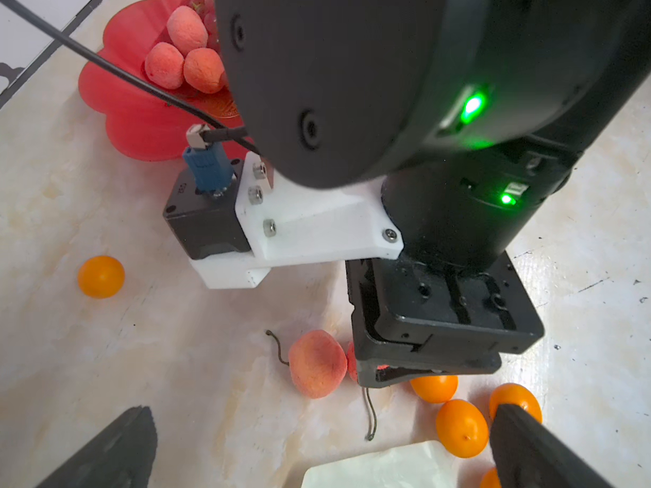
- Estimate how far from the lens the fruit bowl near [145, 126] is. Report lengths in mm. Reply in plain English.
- In camera coordinates, the fruit bowl near [145, 126] has a depth of 352 mm.
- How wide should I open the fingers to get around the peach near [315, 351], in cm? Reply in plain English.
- The breadth of the peach near [315, 351] is about 3.9 cm.
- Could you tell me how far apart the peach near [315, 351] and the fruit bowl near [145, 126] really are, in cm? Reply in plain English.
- From the peach near [315, 351] to the fruit bowl near [145, 126] it is 26.5 cm.
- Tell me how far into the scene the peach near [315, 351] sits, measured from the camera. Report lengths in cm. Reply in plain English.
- The depth of the peach near [315, 351] is 24.2 cm.
